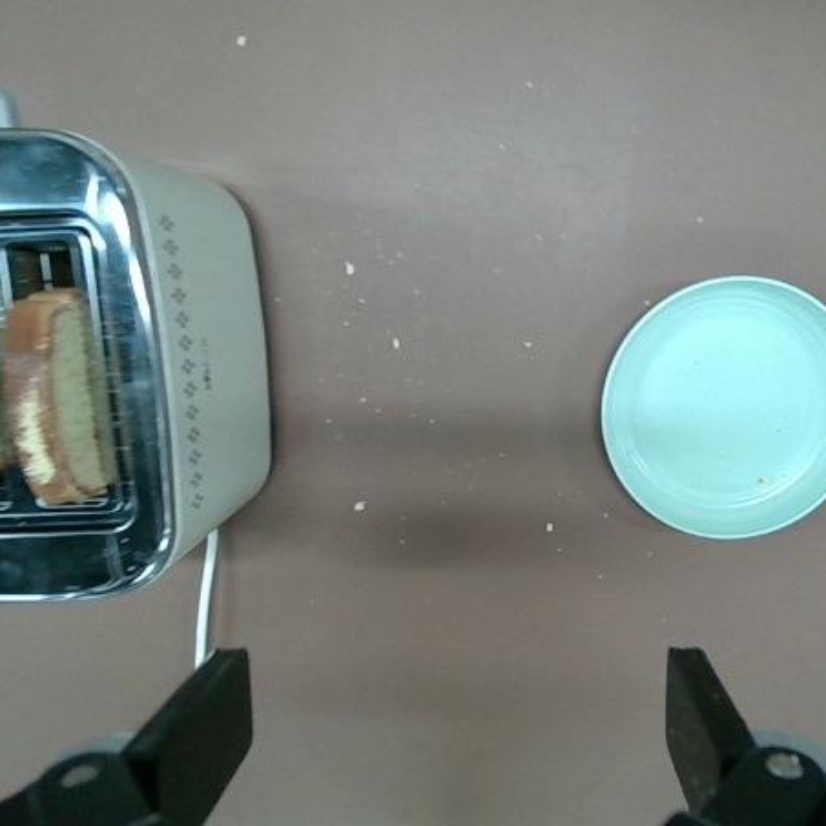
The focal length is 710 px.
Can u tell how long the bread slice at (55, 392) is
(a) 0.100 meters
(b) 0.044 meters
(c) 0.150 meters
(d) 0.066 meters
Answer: (a) 0.100 meters
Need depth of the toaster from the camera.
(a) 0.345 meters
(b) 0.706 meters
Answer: (a) 0.345 meters
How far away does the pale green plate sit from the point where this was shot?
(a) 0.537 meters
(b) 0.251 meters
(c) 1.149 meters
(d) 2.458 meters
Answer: (a) 0.537 meters
